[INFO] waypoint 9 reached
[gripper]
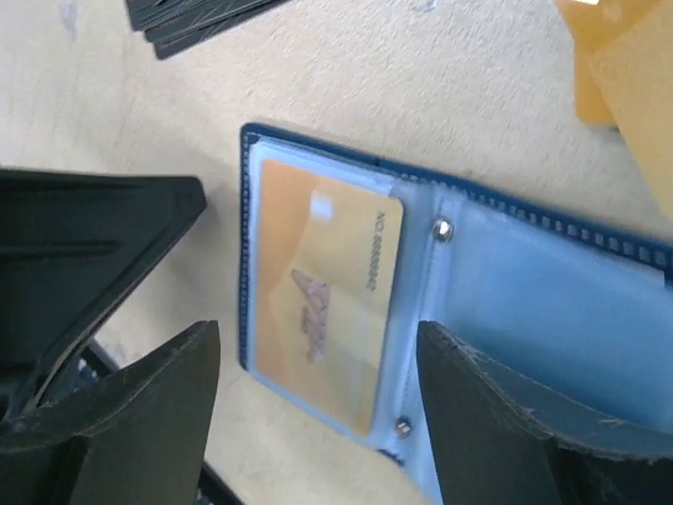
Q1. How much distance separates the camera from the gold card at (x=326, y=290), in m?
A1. 0.173 meters

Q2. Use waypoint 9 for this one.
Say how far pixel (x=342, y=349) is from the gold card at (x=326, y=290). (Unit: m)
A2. 0.020 meters

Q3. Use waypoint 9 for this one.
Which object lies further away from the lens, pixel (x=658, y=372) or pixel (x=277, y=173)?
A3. Pixel (x=277, y=173)

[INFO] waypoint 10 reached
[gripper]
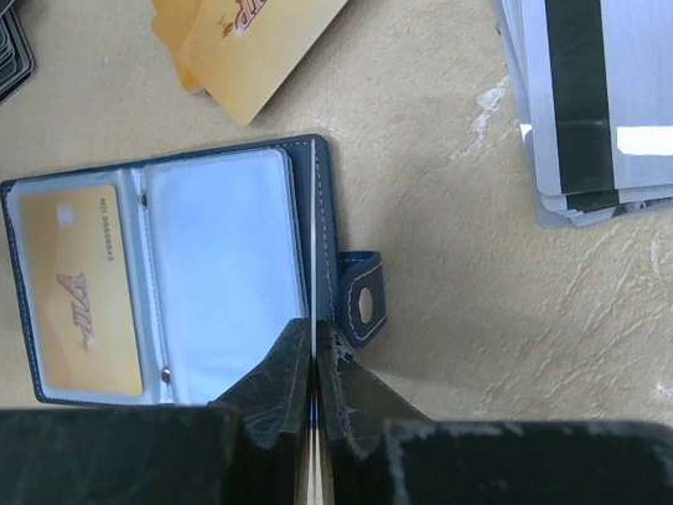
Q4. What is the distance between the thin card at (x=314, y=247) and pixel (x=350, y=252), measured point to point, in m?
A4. 0.018 meters

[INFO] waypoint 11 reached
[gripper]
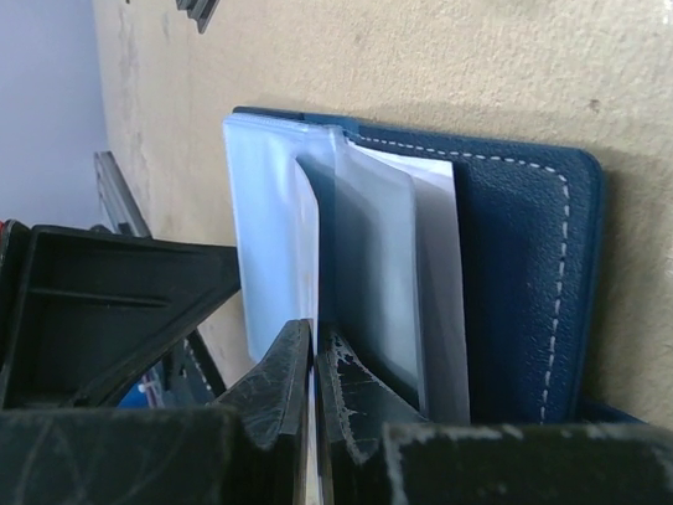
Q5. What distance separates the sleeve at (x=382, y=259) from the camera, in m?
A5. 0.124 meters

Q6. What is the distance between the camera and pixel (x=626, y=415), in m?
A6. 0.083 meters

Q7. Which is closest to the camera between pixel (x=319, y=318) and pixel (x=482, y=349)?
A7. Pixel (x=482, y=349)

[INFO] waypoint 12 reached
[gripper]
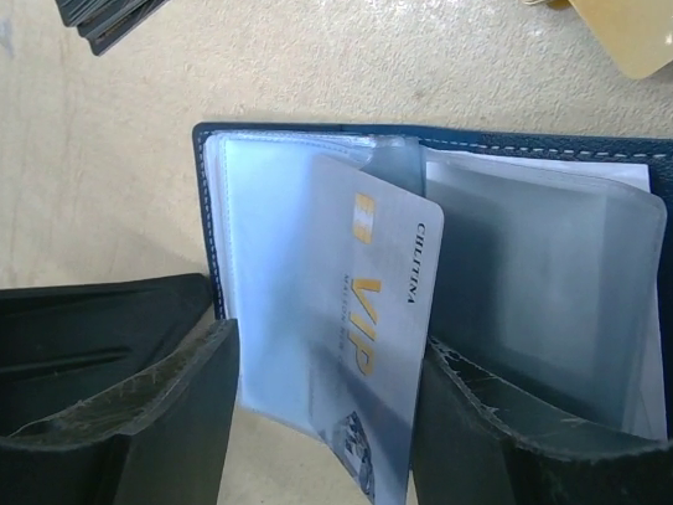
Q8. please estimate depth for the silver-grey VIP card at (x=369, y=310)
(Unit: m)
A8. 0.130 meters

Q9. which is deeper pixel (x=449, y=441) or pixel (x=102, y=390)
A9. Pixel (x=102, y=390)

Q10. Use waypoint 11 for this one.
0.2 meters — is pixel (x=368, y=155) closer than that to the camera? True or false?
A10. True

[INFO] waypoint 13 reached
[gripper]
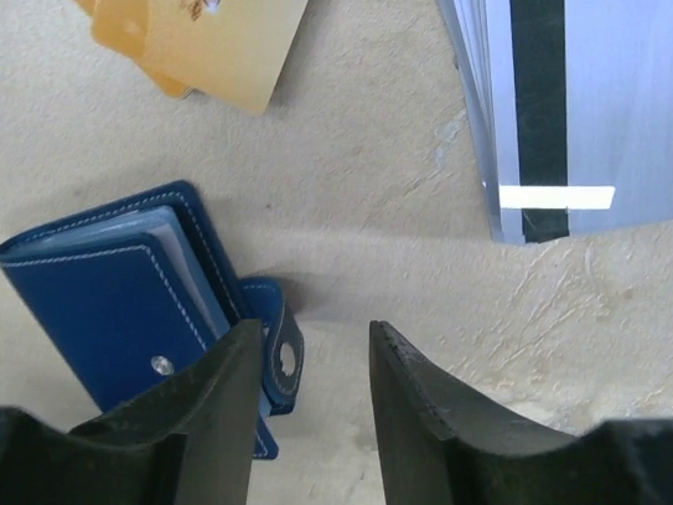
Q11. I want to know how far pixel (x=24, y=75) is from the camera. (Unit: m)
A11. 0.166 meters

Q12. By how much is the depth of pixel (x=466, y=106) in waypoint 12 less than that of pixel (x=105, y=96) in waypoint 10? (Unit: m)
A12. 0.084 meters

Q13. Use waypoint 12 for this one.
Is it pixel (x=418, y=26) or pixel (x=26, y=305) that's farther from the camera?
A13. Pixel (x=26, y=305)

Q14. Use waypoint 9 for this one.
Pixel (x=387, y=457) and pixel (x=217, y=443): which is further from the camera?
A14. Pixel (x=217, y=443)

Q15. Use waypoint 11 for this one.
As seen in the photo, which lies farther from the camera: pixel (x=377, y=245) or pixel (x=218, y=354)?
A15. Pixel (x=218, y=354)

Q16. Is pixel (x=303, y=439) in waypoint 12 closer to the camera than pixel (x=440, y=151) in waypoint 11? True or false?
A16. False

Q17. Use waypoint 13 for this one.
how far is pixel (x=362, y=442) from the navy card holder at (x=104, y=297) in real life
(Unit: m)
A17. 0.121 meters

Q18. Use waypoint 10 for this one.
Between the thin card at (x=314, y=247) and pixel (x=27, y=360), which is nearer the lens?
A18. The thin card at (x=314, y=247)

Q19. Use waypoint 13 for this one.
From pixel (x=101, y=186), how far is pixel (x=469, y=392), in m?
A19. 0.145 meters

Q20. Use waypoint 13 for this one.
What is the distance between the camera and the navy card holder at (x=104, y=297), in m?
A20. 0.172 meters

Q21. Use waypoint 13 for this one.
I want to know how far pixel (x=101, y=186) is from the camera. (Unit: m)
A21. 0.182 meters

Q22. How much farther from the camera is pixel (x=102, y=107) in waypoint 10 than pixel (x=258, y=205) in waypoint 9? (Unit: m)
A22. 0.030 meters

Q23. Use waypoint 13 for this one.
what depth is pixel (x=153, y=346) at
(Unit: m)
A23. 0.179 meters

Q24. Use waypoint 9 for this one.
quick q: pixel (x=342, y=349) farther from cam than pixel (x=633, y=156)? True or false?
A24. True

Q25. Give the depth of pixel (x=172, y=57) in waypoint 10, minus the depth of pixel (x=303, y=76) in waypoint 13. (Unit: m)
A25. 0.026 meters

